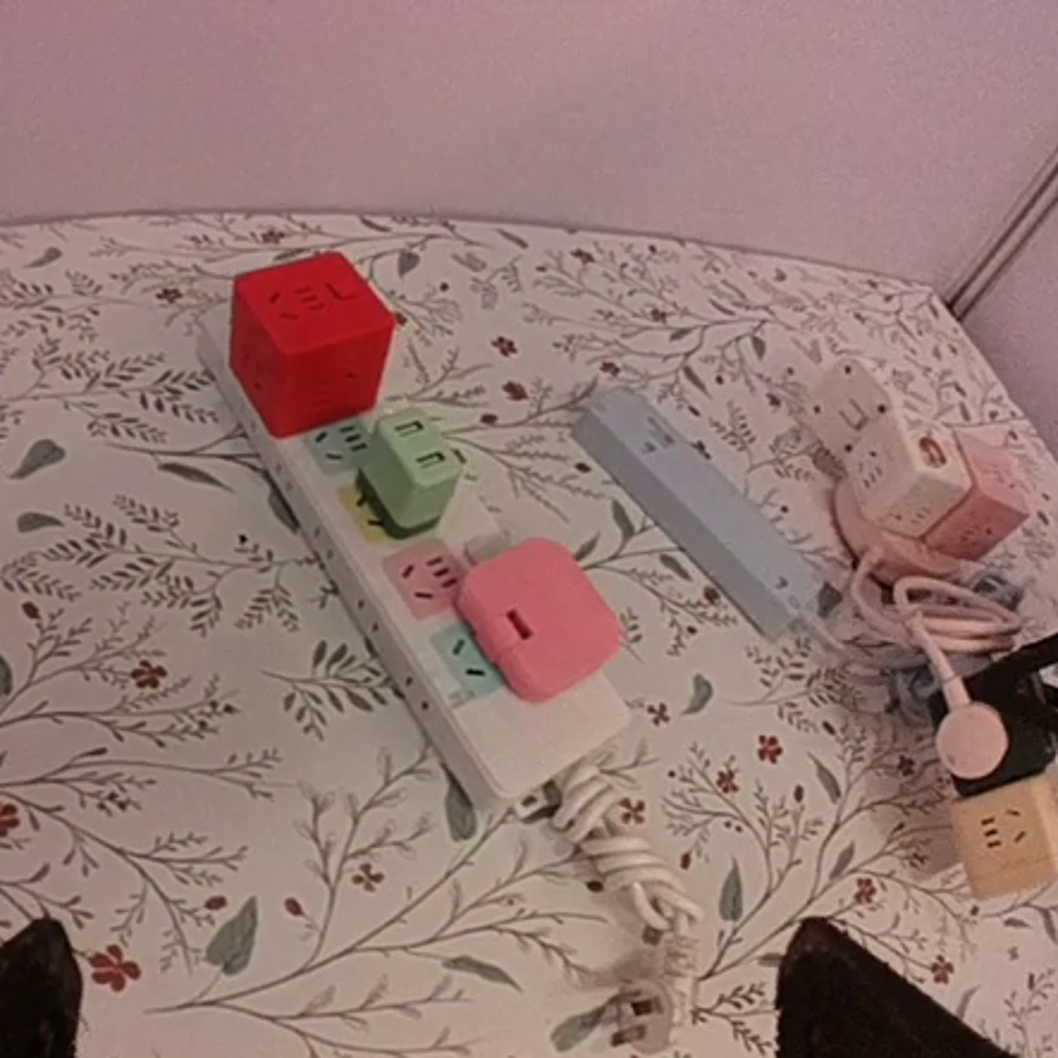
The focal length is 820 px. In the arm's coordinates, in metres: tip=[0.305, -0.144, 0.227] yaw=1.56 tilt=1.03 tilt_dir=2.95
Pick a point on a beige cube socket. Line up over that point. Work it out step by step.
Beige cube socket: at (1016, 825)
Where the gripper would land: (260, 1007)
Offset right in the image ≈ 0.341 m
Offset up in the image ≈ 0.056 m
Image right, in the arm's axes = (cos(yaw), sin(yaw)) = (cos(1.56), sin(1.56)) = (0.011, 1.000)
Image up, in the arm's axes = (-sin(yaw), cos(yaw)) = (-1.000, 0.011)
Move = offset right * image right + offset up * image up = 0.341 * (0.011, 1.000) + 0.056 * (-1.000, 0.011) = (-0.052, 0.342) m
Target = tip + move = (0.305, -0.144) + (-0.052, 0.342) = (0.253, 0.198) m
Distance to move = sqrt((-0.052)^2 + 0.342^2) = 0.346 m
Lined up before moving (within 0.02 m)? 0.346 >= 0.02, so no
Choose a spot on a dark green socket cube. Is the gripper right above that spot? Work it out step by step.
Dark green socket cube: at (411, 466)
Where the gripper would land: (260, 1007)
Offset right in the image ≈ 0.038 m
Offset up in the image ≈ 0.210 m
Image right, in the arm's axes = (cos(yaw), sin(yaw)) = (cos(1.56), sin(1.56)) = (0.011, 1.000)
Image up, in the arm's axes = (-sin(yaw), cos(yaw)) = (-1.000, 0.011)
Move = offset right * image right + offset up * image up = 0.038 * (0.011, 1.000) + 0.210 * (-1.000, 0.011) = (-0.210, 0.040) m
Target = tip + move = (0.305, -0.144) + (-0.210, 0.040) = (0.095, -0.104) m
Distance to move = sqrt((-0.210)^2 + 0.040^2) = 0.214 m
Lined up (within 0.02 m)? 0.214 >= 0.02, so no
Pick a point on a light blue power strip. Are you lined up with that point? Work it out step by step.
Light blue power strip: at (698, 507)
Where the gripper would land: (260, 1007)
Offset right in the image ≈ 0.218 m
Offset up in the image ≈ 0.261 m
Image right, in the arm's axes = (cos(yaw), sin(yaw)) = (cos(1.56), sin(1.56)) = (0.011, 1.000)
Image up, in the arm's axes = (-sin(yaw), cos(yaw)) = (-1.000, 0.011)
Move = offset right * image right + offset up * image up = 0.218 * (0.011, 1.000) + 0.261 * (-1.000, 0.011) = (-0.259, 0.221) m
Target = tip + move = (0.305, -0.144) + (-0.259, 0.221) = (0.046, 0.077) m
Distance to move = sqrt((-0.259)^2 + 0.221^2) = 0.340 m
Lined up (within 0.02 m)? 0.340 >= 0.02, so no
